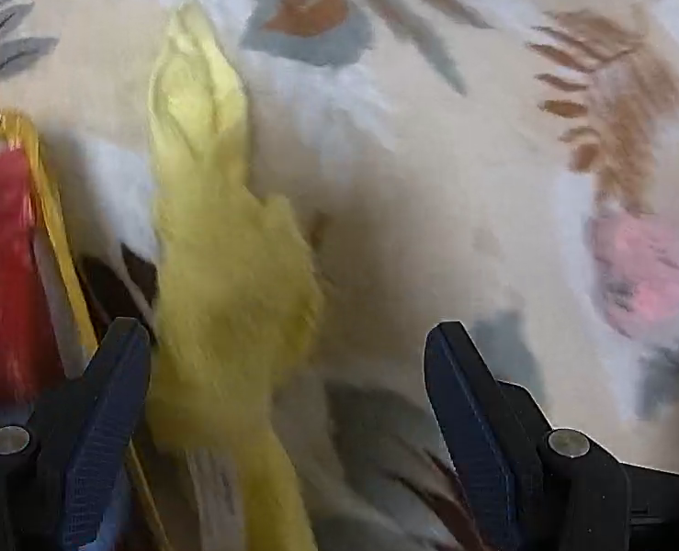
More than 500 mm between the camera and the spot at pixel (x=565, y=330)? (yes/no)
No
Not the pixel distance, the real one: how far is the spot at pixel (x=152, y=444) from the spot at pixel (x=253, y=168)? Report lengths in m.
approx 0.104 m
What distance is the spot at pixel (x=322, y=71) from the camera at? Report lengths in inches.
8.9 in, roughly.
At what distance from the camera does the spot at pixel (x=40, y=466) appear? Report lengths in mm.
Depth: 72 mm.
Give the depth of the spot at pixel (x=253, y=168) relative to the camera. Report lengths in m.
Roughly 0.203 m.
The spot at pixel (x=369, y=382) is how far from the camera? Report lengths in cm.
Depth: 19.6 cm.
